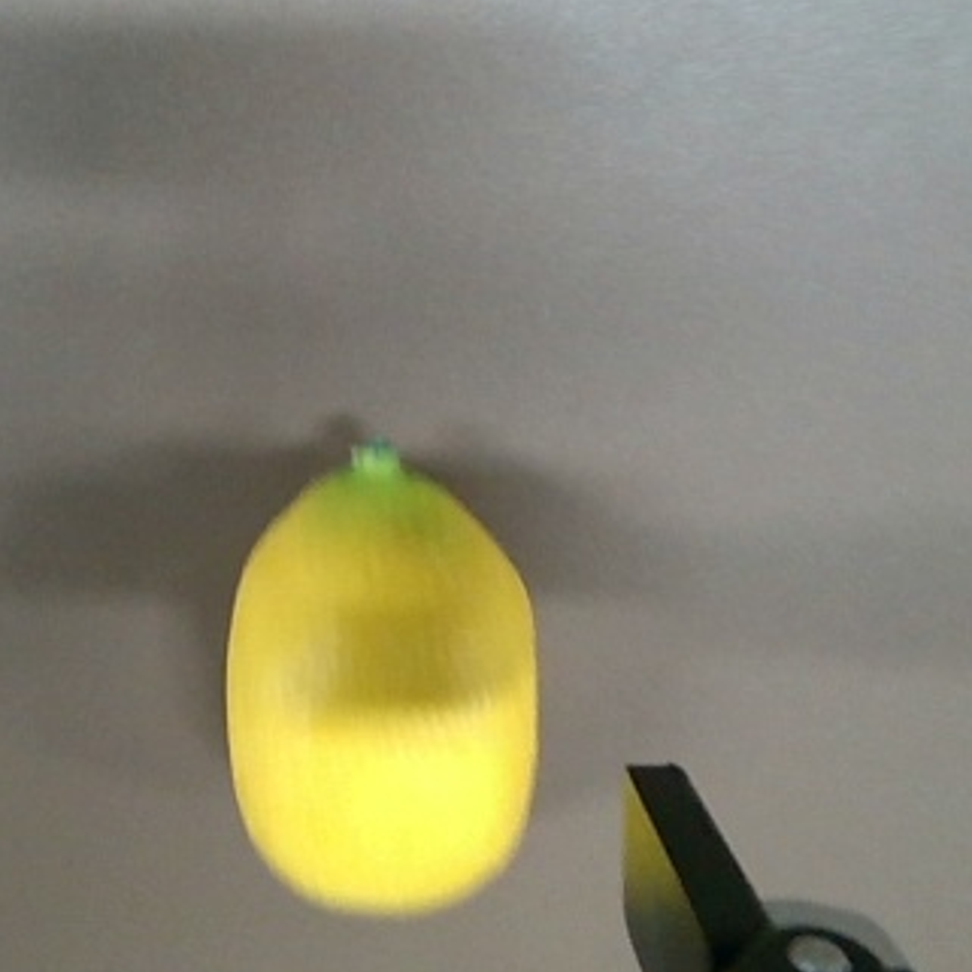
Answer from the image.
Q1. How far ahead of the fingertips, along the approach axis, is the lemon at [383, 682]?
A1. ~3.4cm

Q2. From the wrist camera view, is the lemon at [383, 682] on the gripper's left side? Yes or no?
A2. No

